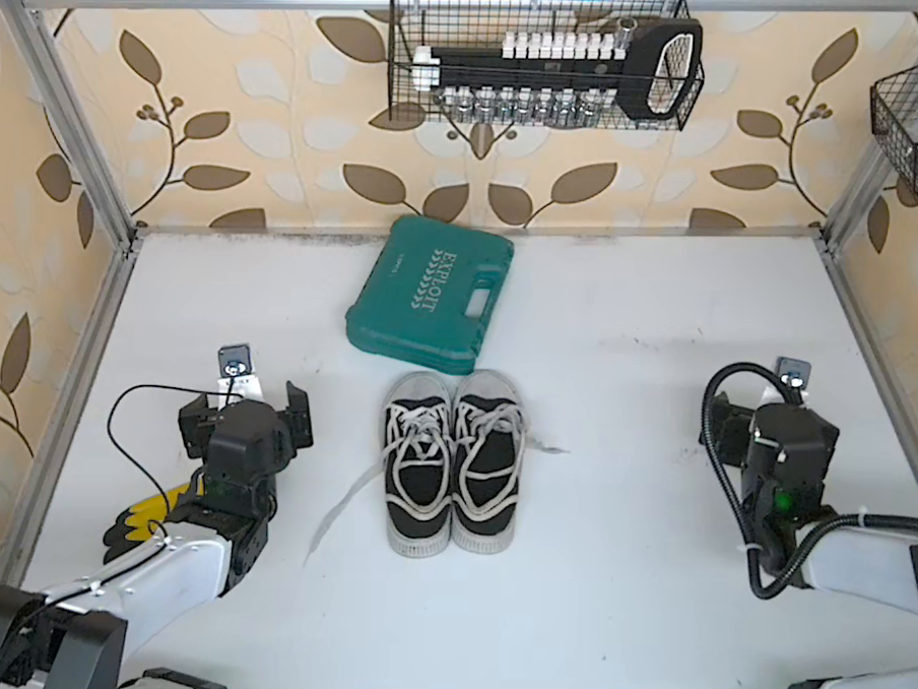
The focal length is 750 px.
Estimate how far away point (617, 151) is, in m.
1.143
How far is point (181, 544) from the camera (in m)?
0.604
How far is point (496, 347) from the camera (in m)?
1.107
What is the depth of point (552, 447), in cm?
97.1
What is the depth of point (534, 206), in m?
1.233
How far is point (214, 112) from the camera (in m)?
1.089
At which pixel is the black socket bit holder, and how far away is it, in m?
(647, 70), 0.856 m
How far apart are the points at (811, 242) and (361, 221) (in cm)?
74.3
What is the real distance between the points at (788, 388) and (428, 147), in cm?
61.7
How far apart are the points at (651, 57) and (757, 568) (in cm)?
54.7
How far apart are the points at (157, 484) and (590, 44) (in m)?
0.649
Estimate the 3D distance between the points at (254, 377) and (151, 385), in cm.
10.6
